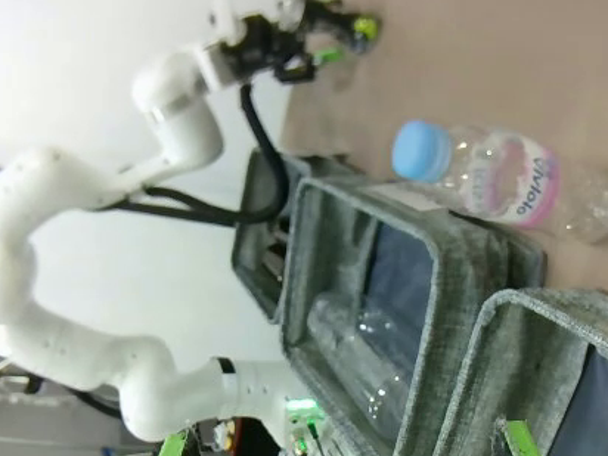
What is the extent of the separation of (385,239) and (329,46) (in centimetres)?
38.6

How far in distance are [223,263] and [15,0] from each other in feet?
3.297

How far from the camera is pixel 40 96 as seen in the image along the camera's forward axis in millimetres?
1300

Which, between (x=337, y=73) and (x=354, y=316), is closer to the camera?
(x=354, y=316)

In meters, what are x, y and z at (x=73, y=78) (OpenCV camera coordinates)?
(-0.616, -0.409, 1.312)

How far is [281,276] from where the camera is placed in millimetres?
890

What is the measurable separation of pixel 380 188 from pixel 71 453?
3.986 meters

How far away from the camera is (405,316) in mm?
567

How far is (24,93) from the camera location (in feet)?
4.213

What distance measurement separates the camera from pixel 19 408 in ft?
12.533

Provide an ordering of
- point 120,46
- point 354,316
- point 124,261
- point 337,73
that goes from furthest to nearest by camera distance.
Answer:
point 124,261 → point 120,46 → point 337,73 → point 354,316

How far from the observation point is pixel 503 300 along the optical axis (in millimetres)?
310

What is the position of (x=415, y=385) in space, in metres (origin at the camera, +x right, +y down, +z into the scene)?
(0.082, 0.116, 0.379)

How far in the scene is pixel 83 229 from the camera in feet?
4.919

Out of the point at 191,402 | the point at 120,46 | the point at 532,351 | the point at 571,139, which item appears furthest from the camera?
the point at 120,46

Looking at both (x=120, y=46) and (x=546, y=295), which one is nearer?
(x=546, y=295)

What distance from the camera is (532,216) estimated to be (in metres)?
0.301

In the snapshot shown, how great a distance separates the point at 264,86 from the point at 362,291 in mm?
875

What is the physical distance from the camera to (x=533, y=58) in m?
0.430

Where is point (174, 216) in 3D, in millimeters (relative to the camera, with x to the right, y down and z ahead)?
(-343, -35, 1398)

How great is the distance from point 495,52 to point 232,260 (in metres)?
0.626

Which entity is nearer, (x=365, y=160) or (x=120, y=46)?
(x=365, y=160)

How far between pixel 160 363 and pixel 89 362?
0.426 ft
